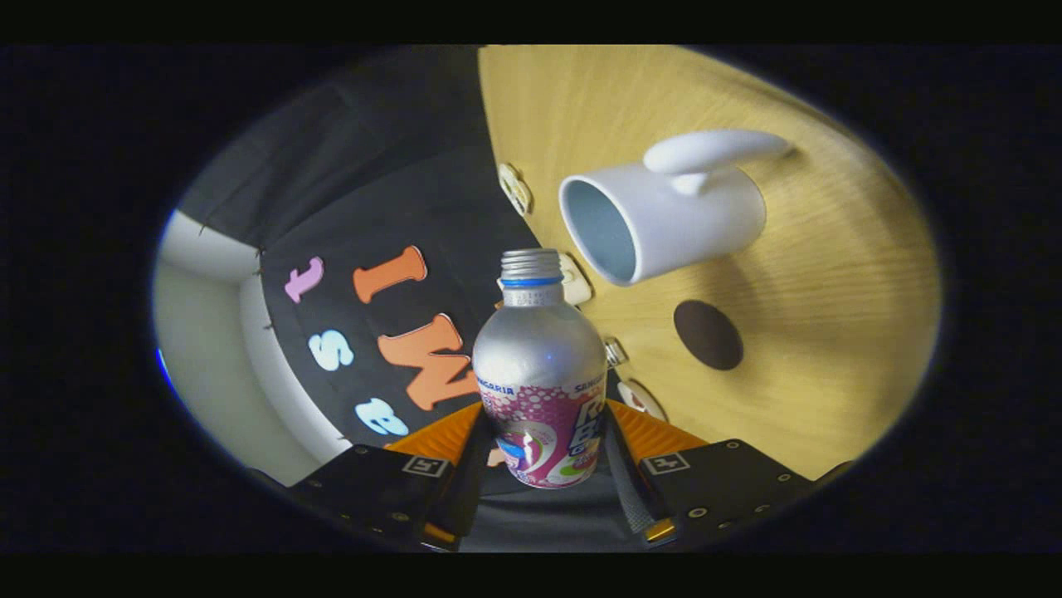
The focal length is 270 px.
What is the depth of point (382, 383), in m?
0.743
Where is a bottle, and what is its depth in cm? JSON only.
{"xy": [539, 374], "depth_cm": 10.0}
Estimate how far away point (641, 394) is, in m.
0.454
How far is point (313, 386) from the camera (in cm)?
69.7
